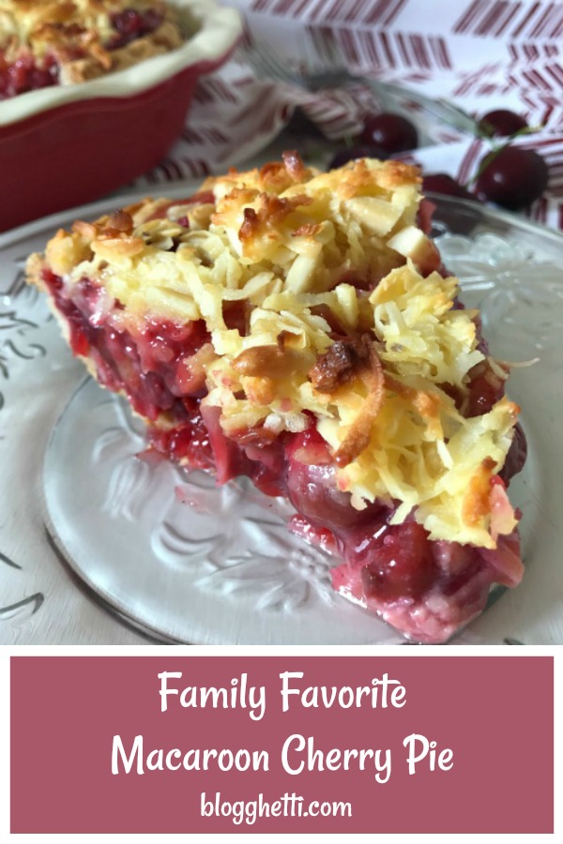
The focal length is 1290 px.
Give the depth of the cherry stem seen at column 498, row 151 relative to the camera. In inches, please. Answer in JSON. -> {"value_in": 15.7}
